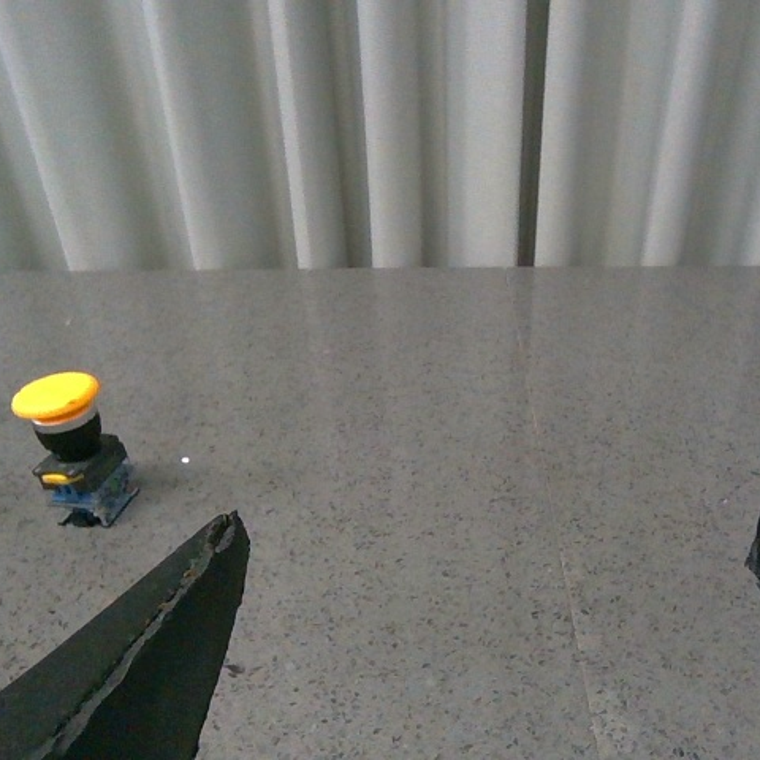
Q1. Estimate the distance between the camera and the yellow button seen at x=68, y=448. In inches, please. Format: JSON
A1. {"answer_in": 12}

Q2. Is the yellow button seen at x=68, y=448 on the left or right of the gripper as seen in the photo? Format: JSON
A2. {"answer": "left"}

